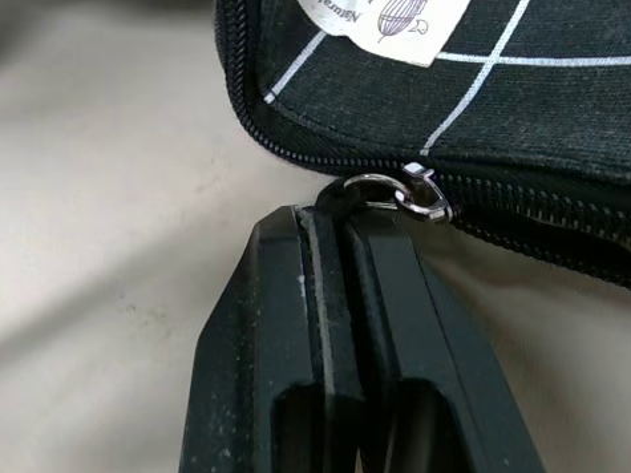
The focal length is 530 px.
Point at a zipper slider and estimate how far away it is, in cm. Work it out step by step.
Pixel: (421, 198)
Opposite edges: (356, 175), (445, 197)
Apparent size = sqrt((445 - 356)**2 + (197 - 175)**2) = 92 px
Physical size ~ 1.5 cm
Distance = focal length * physical size / apparent size = 530 * 1.5 / 92 = 8.6 cm
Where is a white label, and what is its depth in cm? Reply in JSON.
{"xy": [400, 21], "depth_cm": 10.6}
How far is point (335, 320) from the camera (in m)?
0.064
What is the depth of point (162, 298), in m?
0.109
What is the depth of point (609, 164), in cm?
7.4
